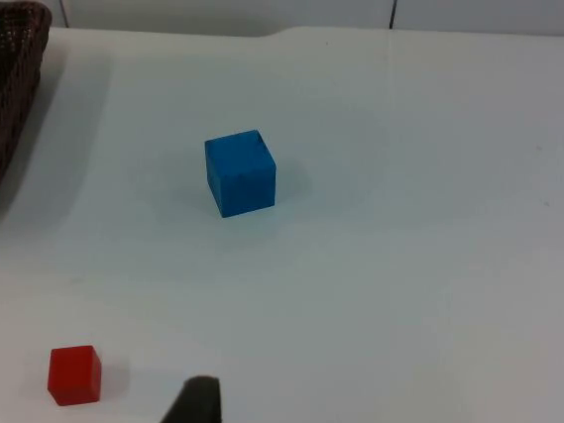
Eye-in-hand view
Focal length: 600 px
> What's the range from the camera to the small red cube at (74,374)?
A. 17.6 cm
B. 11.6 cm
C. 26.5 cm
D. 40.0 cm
D.
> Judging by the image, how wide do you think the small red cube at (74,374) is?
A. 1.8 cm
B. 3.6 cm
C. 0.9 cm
B.
